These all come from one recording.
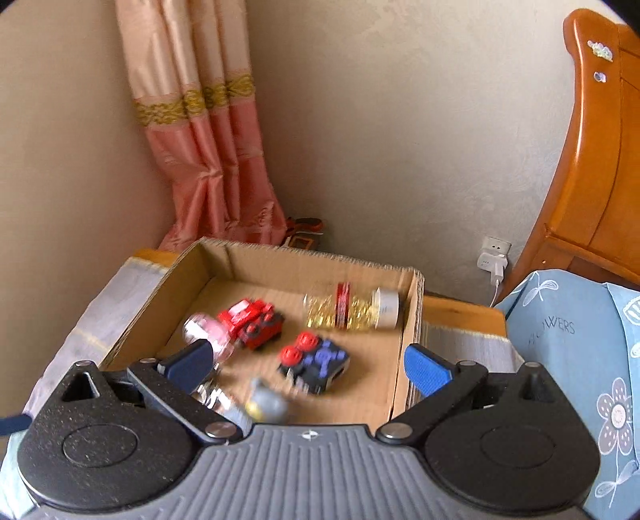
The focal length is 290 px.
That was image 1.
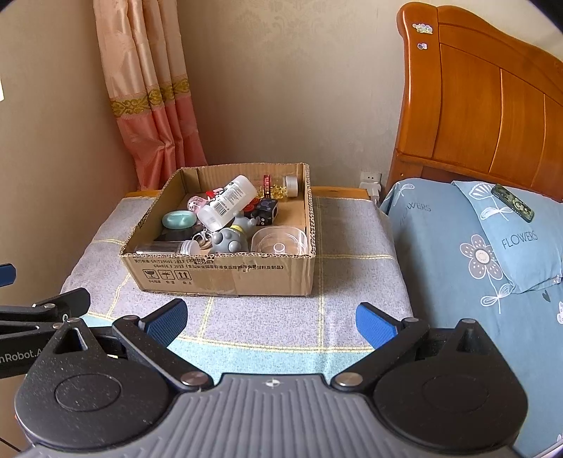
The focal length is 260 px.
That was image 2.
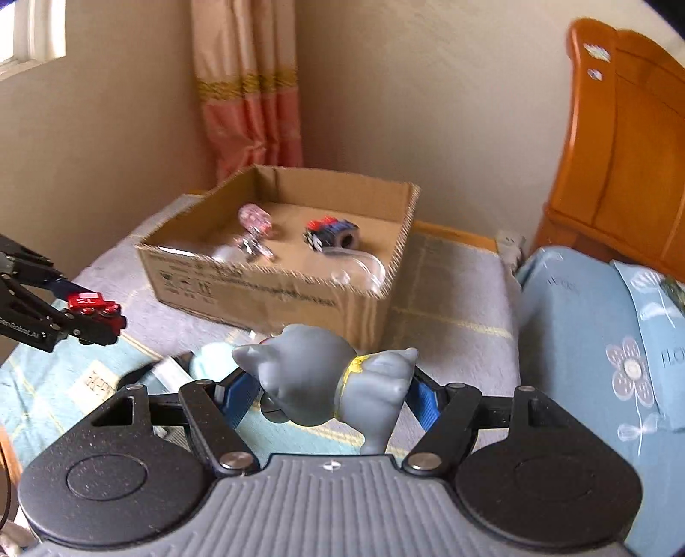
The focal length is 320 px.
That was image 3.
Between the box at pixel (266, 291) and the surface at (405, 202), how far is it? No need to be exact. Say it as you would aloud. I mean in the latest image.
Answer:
twenty-six centimetres
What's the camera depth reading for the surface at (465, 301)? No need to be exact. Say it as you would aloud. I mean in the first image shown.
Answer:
ninety-one centimetres
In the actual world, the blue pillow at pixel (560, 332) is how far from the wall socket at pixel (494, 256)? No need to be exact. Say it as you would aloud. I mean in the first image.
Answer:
thirty-nine centimetres
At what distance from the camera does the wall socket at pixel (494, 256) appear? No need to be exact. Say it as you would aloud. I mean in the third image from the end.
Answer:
seventy-four centimetres
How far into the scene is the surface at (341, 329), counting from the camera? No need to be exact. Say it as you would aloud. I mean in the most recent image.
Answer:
twenty-five centimetres
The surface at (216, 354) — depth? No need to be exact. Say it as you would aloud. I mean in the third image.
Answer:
twenty-five centimetres
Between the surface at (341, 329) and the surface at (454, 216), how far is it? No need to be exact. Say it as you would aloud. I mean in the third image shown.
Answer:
eighty centimetres
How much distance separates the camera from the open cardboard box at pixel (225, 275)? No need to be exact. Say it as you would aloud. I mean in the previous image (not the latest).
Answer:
thirty-one centimetres
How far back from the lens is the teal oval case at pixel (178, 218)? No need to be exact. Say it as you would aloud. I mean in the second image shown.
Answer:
forty-one centimetres
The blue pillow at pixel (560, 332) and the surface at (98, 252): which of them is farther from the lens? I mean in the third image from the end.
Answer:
the surface at (98, 252)
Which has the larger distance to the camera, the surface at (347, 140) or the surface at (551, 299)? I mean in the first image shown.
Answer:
the surface at (347, 140)
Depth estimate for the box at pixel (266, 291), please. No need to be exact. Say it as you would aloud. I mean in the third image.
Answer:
twenty-five centimetres
